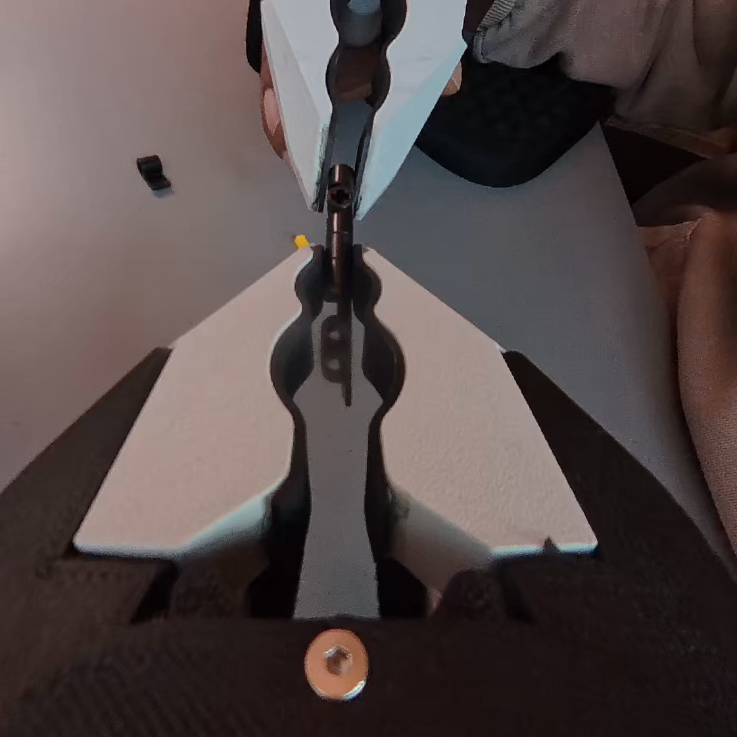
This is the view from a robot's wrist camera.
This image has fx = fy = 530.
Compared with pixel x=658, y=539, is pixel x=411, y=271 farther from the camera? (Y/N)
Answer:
Y.
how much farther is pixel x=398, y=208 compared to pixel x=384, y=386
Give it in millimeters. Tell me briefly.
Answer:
The depth gap between pixel x=384, y=386 and the farther pixel x=398, y=208 is 143 mm.
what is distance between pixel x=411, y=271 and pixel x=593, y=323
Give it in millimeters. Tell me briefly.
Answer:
Between pixel x=411, y=271 and pixel x=593, y=323, the distance is 95 mm.
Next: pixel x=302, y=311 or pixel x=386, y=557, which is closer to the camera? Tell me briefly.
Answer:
Comparing pixel x=302, y=311 with pixel x=386, y=557, the nearer to the camera is pixel x=302, y=311.
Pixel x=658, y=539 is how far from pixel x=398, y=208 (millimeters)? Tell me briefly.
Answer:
As the crow flies, pixel x=398, y=208 to pixel x=658, y=539 is 204 mm.
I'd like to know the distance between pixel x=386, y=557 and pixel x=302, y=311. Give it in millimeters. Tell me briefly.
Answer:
The distance from pixel x=386, y=557 to pixel x=302, y=311 is 101 mm.
